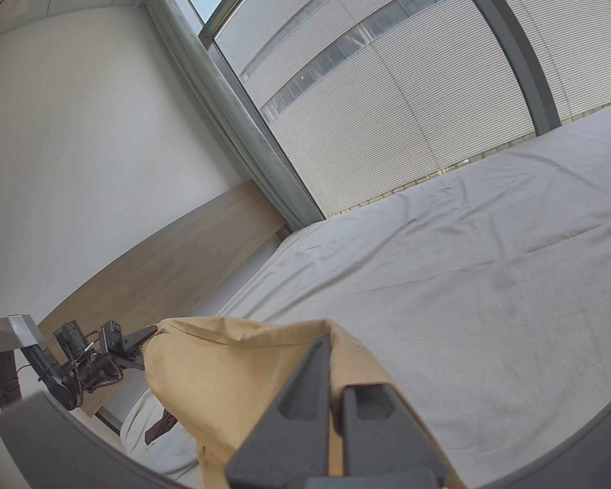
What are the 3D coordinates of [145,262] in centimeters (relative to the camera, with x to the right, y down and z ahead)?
(-74.3, 9.5, 87.5)

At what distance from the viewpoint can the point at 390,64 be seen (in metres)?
0.77

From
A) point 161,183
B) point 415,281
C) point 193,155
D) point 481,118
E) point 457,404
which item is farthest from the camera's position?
point 193,155

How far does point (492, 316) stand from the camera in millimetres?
237

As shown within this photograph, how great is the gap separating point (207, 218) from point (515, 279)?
1283mm

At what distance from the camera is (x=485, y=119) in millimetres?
678

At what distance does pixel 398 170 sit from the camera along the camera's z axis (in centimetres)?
102.2

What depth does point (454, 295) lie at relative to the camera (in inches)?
12.50

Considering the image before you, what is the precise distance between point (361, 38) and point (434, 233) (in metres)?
1.05

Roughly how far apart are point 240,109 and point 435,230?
1.26 metres

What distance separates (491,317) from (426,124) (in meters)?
0.98

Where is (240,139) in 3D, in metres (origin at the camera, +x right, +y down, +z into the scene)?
(-0.422, -0.649, 1.234)

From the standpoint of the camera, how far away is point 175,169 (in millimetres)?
1130

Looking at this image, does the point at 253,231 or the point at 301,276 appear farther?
the point at 253,231

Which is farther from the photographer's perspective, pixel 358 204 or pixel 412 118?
pixel 358 204

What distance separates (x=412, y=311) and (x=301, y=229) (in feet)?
3.68

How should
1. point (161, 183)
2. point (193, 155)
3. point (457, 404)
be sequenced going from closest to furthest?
point (457, 404)
point (161, 183)
point (193, 155)

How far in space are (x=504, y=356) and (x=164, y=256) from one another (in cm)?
120.2

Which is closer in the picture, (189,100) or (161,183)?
(161,183)

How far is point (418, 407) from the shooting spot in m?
0.21

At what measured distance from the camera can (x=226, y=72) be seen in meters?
1.18

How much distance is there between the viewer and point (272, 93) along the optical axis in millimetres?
1184

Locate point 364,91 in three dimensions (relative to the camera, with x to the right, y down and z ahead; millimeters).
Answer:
(291, -797, 912)
